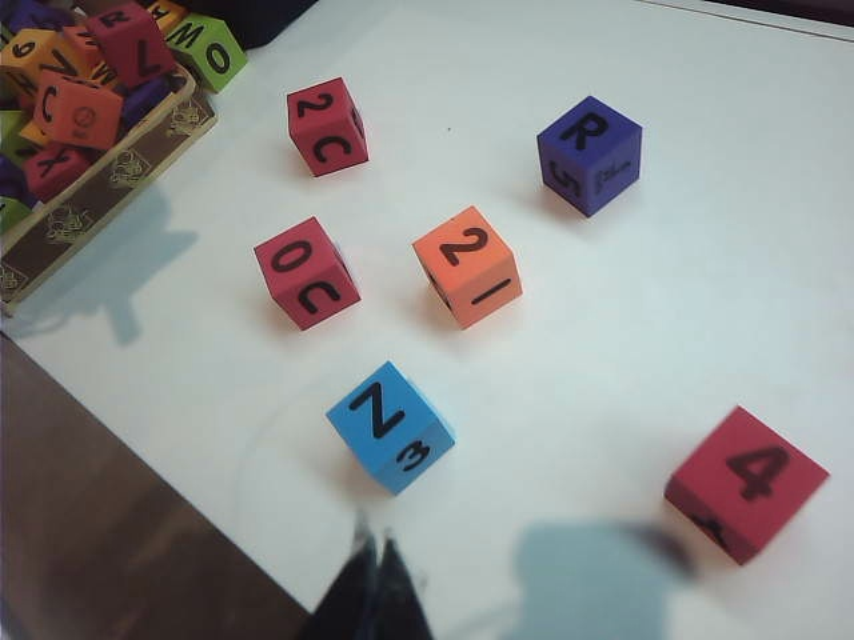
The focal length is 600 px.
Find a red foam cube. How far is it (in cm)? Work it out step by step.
Pixel: (324, 120)
Opposite edges: (312, 86), (339, 168)
Span in the image = √((339 - 312)² + (168 - 86)²) = 86 px
Actual span ≈ 7.0 cm
Distance = focal length × actual span / span in the image = 600 × 7.0 / 86 = 48.8 cm
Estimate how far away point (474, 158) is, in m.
0.500
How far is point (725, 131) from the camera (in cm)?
45.2
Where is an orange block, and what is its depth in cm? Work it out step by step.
Pixel: (467, 260)
Opposite edges: (443, 223), (497, 308)
Span in the image = √((497 - 443)² + (308 - 223)²) = 101 px
Actual span ≈ 7.0 cm
Distance = focal length × actual span / span in the image = 600 × 7.0 / 101 = 41.6 cm
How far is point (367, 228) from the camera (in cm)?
49.1
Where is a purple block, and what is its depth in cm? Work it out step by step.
Pixel: (591, 147)
Opposite edges: (549, 187), (632, 121)
Span in the image = √((632 - 549)² + (187 - 121)²) = 106 px
Actual span ≈ 7.3 cm
Distance = focal length × actual span / span in the image = 600 × 7.3 / 106 = 41.3 cm
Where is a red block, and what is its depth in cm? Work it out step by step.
Pixel: (745, 480)
Opposite edges: (702, 529), (783, 438)
Span in the image = √((783 - 702)² + (529 - 438)²) = 122 px
Actual span ≈ 6.2 cm
Distance = focal length × actual span / span in the image = 600 × 6.2 / 122 = 30.5 cm
